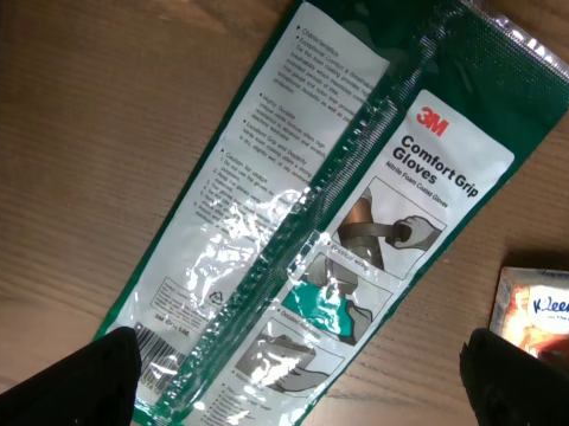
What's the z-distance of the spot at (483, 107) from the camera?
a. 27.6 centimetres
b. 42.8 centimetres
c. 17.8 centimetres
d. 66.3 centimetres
c
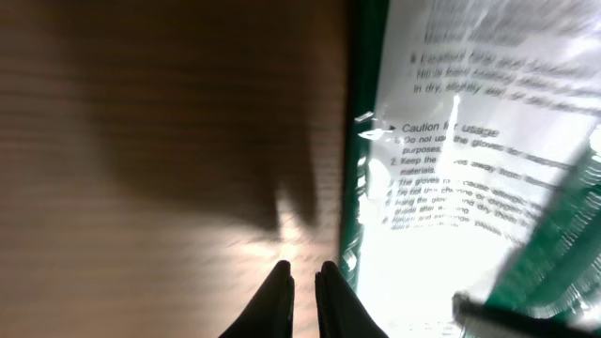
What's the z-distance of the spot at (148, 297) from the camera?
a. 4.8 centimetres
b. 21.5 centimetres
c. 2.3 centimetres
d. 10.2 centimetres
d
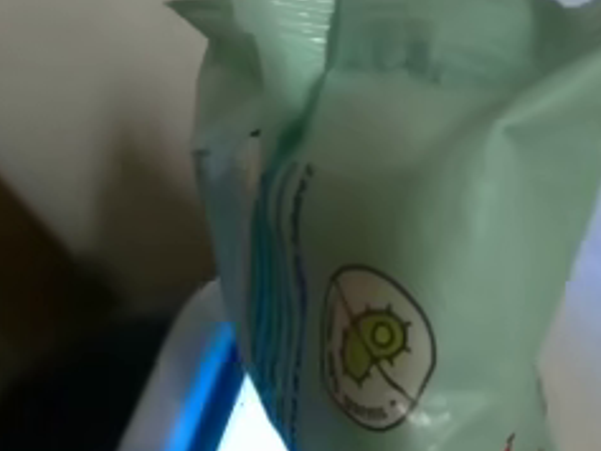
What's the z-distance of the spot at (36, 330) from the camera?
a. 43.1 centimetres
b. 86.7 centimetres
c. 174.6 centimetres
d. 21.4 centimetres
d
